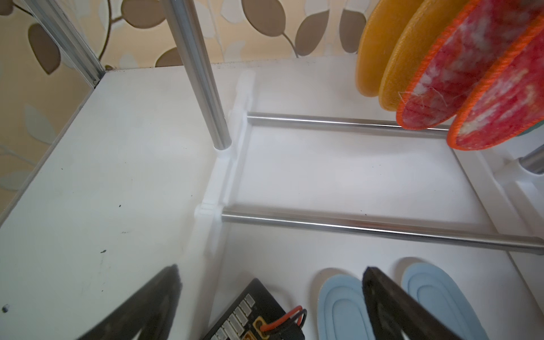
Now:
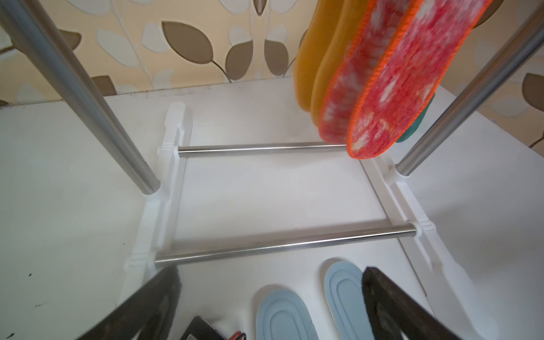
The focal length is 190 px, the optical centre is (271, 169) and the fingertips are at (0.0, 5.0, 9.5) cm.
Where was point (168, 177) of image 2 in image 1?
[237, 138]
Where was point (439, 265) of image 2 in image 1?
out of view
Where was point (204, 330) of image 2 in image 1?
[262, 294]
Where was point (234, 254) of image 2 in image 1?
[299, 224]
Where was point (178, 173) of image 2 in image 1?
[245, 136]
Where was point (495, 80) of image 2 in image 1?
out of view
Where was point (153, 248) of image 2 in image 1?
[220, 202]
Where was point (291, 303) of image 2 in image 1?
[359, 294]
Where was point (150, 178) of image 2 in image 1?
[224, 134]
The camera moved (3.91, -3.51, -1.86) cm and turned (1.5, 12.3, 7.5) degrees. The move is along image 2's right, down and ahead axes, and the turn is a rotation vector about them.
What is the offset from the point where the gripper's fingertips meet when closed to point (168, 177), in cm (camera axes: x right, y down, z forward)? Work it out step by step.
Same point in image 1: (237, 138)
Lens distortion: small, but non-square pixels can throw off triangulation
Estimated depth ≈ 27.5 cm
Right of the camera = (x − centre x) × depth ÷ focal length = (168 − 271) × 27.5 ÷ 190 = -14.9 cm
Down from the camera = (y − centre y) × depth ÷ focal length = (177 − 169) × 27.5 ÷ 190 = 1.2 cm
Offset = (right, down, depth) − fingertips = (-14.9, 1.2, 27.5) − (0.0, 5.0, 9.5) = (-14.9, -3.8, 18.0) cm
Between the fingers? no
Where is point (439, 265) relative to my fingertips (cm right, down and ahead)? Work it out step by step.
Same point in image 1: out of view, so can't triangulate
Estimated depth ≈ 23.6 cm
Right of the camera ≈ 20.9 cm
Down from the camera ≈ 11.2 cm
Offset = (right, down, depth) − fingertips = (20.9, 11.2, 23.6) − (0.0, 5.0, 9.5) = (20.9, 6.2, 14.1) cm
Between the fingers? no
